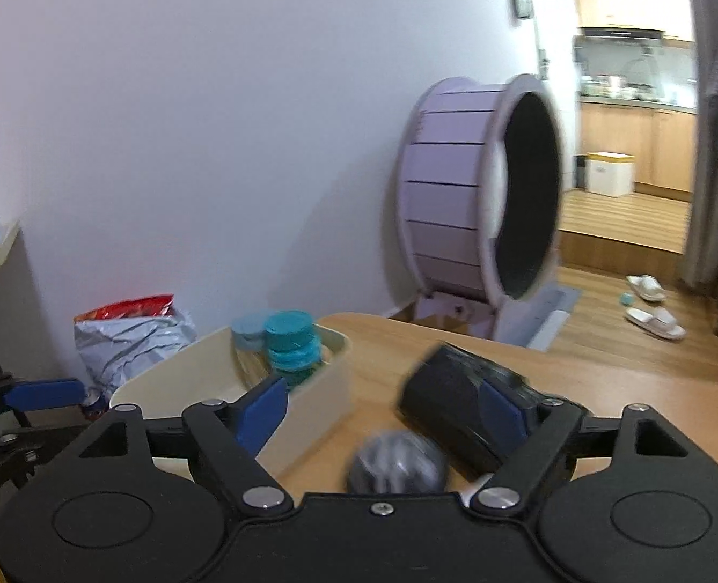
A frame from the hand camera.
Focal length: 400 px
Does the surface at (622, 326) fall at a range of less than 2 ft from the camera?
no

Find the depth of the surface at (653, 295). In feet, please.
4.5

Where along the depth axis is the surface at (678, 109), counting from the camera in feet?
6.9

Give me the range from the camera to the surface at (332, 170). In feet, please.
3.6

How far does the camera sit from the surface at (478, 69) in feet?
4.9

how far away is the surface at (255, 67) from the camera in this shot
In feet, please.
2.7

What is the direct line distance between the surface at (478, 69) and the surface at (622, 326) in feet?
4.0

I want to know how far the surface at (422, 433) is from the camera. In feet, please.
1.0

